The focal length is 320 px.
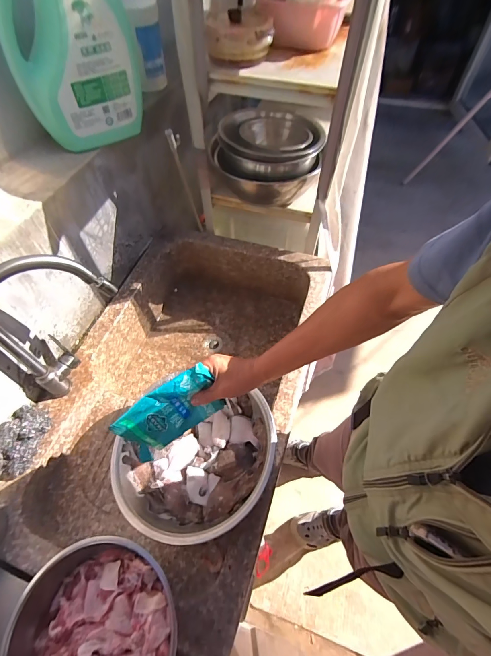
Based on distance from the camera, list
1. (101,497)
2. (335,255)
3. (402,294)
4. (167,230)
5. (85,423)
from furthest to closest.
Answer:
1. (167,230)
2. (335,255)
3. (85,423)
4. (101,497)
5. (402,294)

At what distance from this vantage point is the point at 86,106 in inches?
24.24

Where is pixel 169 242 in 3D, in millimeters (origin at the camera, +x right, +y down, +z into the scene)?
(-232, -260, 964)

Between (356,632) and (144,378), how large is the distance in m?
1.056

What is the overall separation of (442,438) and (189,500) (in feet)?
1.579

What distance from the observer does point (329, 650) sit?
3.320 feet

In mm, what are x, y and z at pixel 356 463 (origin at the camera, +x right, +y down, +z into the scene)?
(163, 199, 464)

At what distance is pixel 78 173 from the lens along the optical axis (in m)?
0.634

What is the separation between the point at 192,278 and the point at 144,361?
12.97 inches

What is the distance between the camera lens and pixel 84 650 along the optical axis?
1.432 feet

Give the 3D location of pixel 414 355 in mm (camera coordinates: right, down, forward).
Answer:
(162, 26, 302)

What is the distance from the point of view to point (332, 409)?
138.8cm

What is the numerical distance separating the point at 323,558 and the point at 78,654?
3.001 feet

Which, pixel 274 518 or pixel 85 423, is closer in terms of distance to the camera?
pixel 85 423

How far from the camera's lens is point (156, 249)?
0.944 metres

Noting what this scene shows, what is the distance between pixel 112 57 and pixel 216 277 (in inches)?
24.09

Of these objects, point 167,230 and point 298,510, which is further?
point 298,510

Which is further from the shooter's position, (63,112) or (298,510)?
(298,510)

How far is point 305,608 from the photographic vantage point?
1.060m

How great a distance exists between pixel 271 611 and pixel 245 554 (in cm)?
76.1

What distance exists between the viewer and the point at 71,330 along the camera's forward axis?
752mm

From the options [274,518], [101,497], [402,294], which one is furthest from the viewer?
[274,518]

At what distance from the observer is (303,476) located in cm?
125.6
